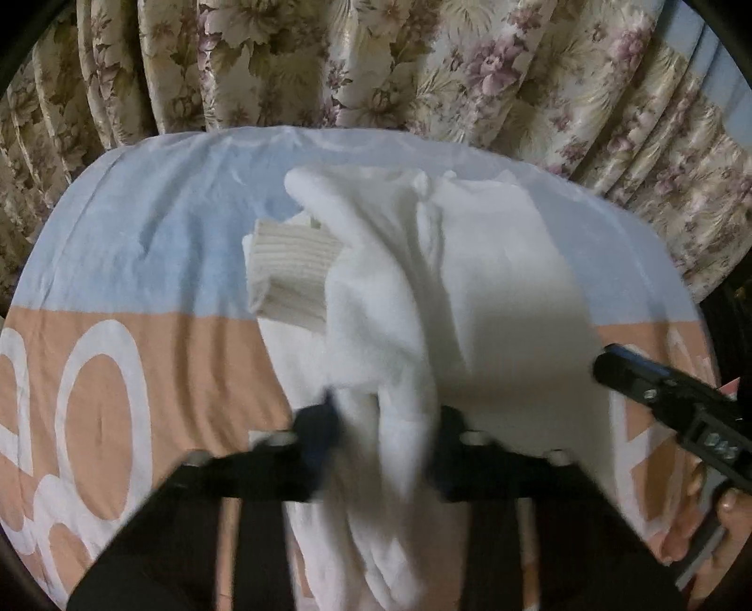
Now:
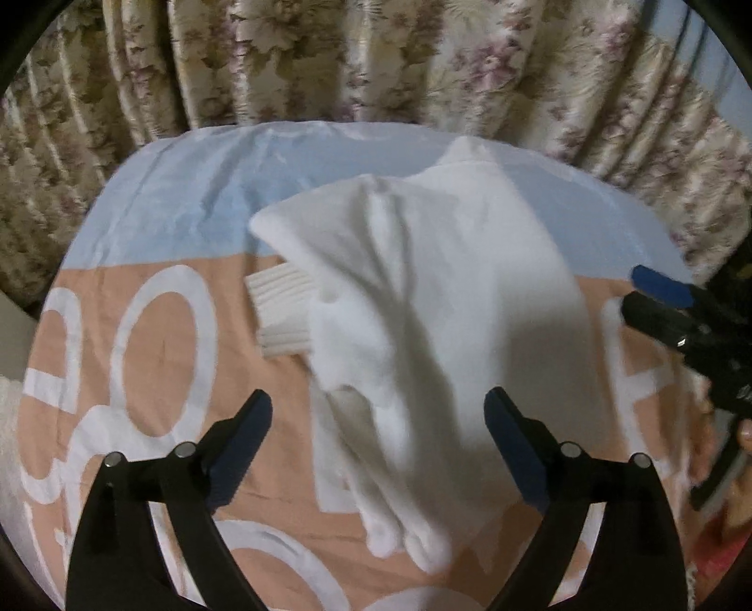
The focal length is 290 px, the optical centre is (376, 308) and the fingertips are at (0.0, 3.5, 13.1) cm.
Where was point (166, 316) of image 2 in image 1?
[100, 384]
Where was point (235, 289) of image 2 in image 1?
[169, 360]
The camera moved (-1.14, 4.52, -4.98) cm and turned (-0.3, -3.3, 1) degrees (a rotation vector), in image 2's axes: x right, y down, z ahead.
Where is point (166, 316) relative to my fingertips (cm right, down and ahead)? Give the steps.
In image 1: (100, 384)
Lens distortion: too large to triangulate
Estimated depth ~ 17.6 cm
Right of the camera ~ -15.8 cm
Down from the camera ~ 0.6 cm
Offset = (right, down, depth) - fingertips = (-15.8, 0.6, 17.6) - (0.0, 3.5, 13.1) = (-15.8, -2.9, 4.5) cm
Between the fingers? no
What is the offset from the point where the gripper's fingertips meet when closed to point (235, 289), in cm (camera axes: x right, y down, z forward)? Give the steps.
In image 1: (169, 360)
Lens distortion: too large to triangulate
Estimated depth ~ 19.3 cm
Right of the camera ~ -10.2 cm
Down from the camera ~ -1.4 cm
Offset = (right, down, depth) - fingertips = (-10.2, -1.4, 19.3) - (0.0, 3.5, 13.1) = (-10.2, -4.9, 6.2) cm
Between the fingers? no
